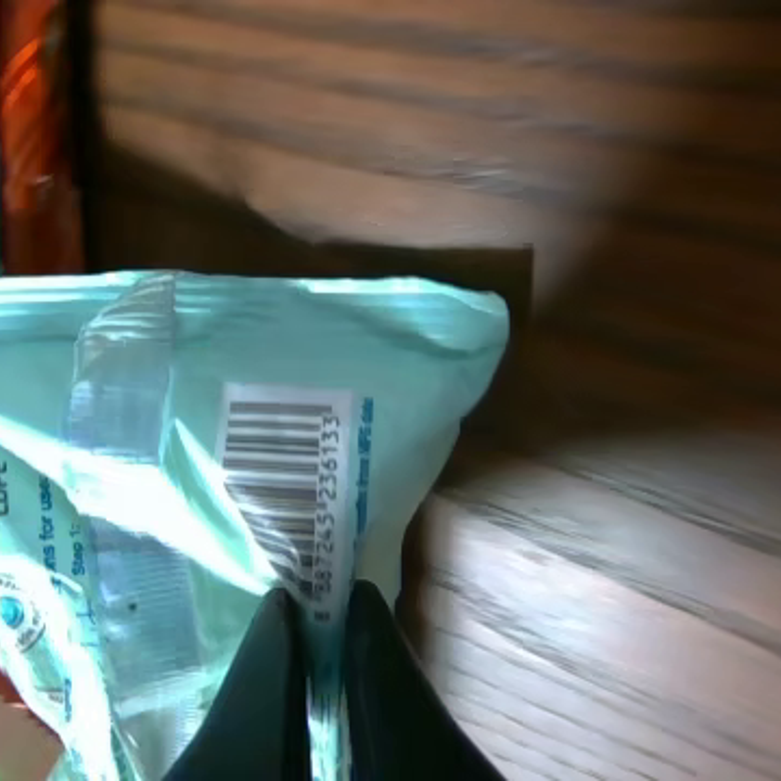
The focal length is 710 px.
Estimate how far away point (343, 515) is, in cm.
8.1
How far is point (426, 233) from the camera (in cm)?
9.1
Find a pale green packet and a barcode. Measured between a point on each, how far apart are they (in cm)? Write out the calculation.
Pale green packet: at (176, 432), depth ~ 8.5 cm
Barcode: at (283, 447), depth ~ 8.1 cm
Difference across the image ~ 1.3 cm
Depth difference = 8.5 - 8.1 = 0.4 cm
Straight-line distance = sqrt(difference across the image**2 + depth difference**2) = sqrt(1.3**2 + 0.4**2) = 1.4 cm
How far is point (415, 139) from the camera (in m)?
0.086
